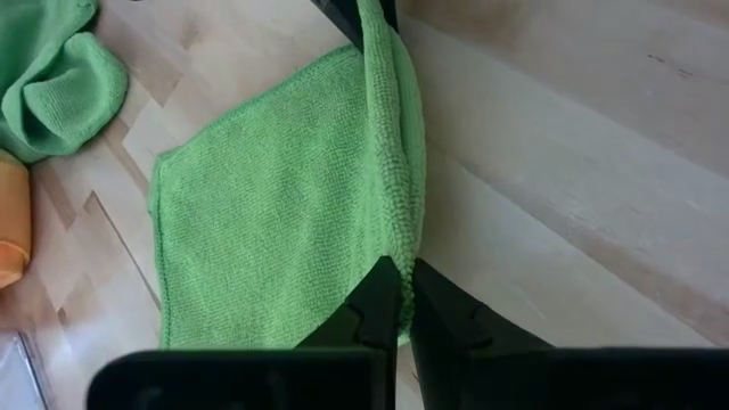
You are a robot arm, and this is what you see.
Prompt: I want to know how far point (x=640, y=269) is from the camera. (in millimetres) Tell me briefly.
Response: It's 126mm away.

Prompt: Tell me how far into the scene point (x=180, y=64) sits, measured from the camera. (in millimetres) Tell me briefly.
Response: Maybe 260mm.

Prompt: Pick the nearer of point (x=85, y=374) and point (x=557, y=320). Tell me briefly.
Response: That's point (x=557, y=320).

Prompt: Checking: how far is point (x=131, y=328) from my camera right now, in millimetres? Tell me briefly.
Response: Depth: 235mm.

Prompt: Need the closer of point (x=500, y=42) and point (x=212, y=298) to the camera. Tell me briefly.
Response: Point (x=500, y=42) sits closer.

